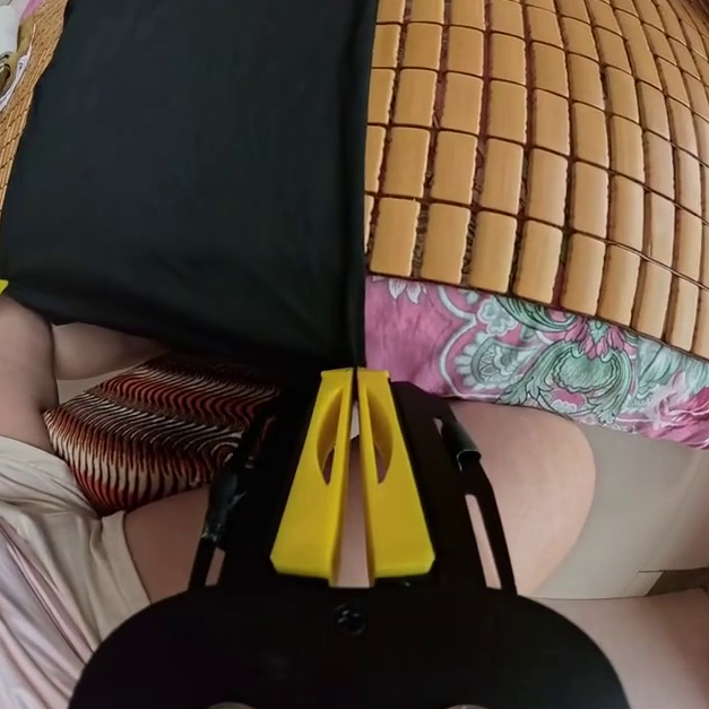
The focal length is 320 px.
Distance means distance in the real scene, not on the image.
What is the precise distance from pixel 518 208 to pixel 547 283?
55mm

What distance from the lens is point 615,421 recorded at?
224 mm

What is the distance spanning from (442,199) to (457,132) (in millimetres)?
55

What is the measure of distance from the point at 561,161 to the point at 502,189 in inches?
2.11

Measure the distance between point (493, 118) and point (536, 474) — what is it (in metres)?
0.259

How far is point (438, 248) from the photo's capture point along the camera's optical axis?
0.684ft

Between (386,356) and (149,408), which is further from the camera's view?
(149,408)

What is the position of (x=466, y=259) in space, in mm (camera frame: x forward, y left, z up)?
(206, -77, 66)

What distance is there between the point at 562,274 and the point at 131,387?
0.650 m

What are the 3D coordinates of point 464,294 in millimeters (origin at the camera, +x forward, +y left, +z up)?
(216, -77, 43)

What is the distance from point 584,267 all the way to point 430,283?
113 millimetres

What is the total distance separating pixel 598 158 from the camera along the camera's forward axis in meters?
0.167

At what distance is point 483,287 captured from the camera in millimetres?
206

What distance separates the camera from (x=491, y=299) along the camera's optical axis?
0.694 ft

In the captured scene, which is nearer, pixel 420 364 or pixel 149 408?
pixel 420 364

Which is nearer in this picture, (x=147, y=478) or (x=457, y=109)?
(x=457, y=109)

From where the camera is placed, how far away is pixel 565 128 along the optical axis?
169mm

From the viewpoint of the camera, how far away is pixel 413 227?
0.210 metres

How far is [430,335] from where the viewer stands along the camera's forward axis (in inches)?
9.20

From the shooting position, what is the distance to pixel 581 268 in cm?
18.6

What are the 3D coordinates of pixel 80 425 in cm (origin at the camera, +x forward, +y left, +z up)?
(38.8, 43.8, -10.7)
